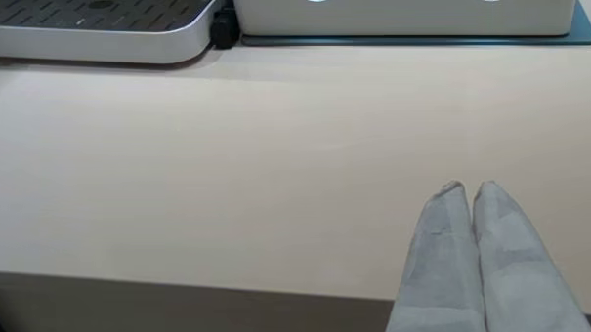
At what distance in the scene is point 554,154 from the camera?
396 mm

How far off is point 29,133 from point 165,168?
11.6 centimetres

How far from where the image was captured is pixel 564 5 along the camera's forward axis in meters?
0.51

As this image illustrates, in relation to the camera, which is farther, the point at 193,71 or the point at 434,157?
the point at 193,71

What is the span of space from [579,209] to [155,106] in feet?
1.02

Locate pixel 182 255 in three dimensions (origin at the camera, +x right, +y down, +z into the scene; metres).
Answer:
(-0.061, 0.050, 0.361)

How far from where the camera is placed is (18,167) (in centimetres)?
45.3

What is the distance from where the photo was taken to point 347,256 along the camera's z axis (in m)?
0.34

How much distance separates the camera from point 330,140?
437mm

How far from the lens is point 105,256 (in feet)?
1.22

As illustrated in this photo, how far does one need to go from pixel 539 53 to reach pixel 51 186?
37.6 cm

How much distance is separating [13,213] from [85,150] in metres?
0.07

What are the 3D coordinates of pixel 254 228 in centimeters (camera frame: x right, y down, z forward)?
(-2.3, 3.7, 37.2)

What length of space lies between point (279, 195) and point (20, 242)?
0.483 feet

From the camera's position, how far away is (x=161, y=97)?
0.51 meters

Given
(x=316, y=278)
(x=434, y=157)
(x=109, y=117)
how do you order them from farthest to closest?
(x=109, y=117)
(x=434, y=157)
(x=316, y=278)

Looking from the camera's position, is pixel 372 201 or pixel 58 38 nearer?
pixel 372 201

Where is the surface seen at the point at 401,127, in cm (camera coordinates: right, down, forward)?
(7.3, -2.7, 44.1)

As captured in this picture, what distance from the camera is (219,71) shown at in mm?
534

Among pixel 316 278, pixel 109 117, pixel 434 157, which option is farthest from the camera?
pixel 109 117

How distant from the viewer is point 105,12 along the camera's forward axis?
0.58 meters

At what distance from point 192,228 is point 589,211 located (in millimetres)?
231
